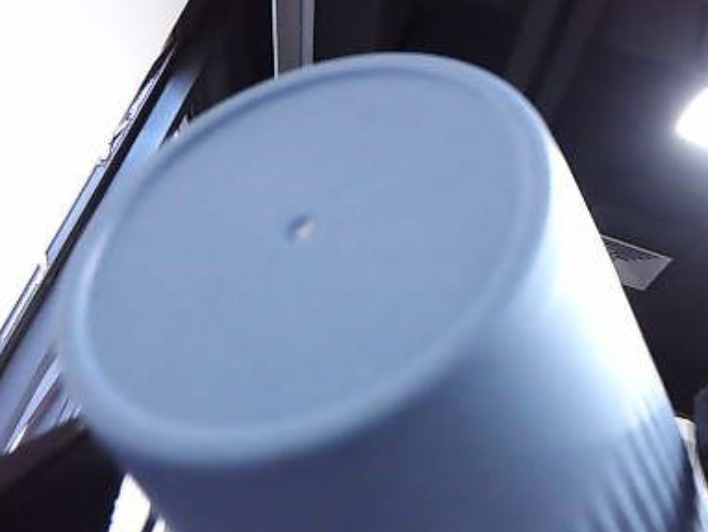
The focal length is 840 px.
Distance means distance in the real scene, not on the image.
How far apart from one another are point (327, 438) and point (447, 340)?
14 millimetres

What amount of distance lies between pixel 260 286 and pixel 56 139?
1.296m

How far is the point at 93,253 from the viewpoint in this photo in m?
0.101

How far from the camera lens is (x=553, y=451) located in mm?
84

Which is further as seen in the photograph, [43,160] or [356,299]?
[43,160]

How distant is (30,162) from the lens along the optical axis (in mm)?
1258

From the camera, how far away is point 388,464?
0.256 ft

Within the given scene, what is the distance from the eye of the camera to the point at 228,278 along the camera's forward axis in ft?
0.300

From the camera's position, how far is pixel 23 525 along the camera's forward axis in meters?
0.095

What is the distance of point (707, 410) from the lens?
11.3 centimetres

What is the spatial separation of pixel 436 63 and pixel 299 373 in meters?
0.043

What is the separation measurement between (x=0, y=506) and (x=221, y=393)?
1.23 inches

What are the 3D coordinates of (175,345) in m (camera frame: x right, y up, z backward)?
(-0.018, -0.008, -0.088)

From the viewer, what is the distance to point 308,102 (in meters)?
0.105

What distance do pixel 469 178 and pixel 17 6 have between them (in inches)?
44.85

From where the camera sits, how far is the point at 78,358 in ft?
0.298

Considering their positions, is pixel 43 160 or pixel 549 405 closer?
pixel 549 405

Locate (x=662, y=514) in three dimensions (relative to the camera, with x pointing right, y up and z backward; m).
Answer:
(0.036, -0.029, -0.096)

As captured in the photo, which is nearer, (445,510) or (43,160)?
(445,510)

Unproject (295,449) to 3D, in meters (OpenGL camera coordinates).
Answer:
(-0.005, -0.017, -0.077)
